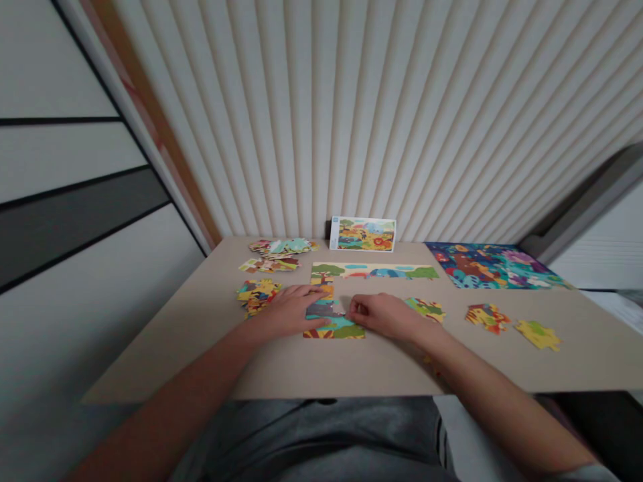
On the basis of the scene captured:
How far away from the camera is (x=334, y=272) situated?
1.592ft

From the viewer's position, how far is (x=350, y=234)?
0.554 m

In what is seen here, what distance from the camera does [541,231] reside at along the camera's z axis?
0.538 m

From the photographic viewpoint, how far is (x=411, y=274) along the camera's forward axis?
47.1 centimetres

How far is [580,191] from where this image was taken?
44.8 cm

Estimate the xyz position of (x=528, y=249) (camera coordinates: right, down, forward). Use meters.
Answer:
(0.615, 0.035, 0.563)

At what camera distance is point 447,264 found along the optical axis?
0.513 m

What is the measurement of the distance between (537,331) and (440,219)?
1.238ft

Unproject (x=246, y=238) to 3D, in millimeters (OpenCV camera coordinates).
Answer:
(-211, -11, 617)

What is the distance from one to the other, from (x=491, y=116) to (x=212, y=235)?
4.367 ft

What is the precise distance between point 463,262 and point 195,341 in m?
0.606

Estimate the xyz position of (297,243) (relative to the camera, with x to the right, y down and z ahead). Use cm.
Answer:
(-5.9, 0.8, 54.2)

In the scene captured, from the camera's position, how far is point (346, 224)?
0.555m

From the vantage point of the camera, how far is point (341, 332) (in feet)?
1.158

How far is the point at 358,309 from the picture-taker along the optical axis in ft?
1.223

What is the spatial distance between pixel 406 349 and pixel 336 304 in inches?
5.89

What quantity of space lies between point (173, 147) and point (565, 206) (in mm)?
934

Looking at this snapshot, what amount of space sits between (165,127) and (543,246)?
0.974m
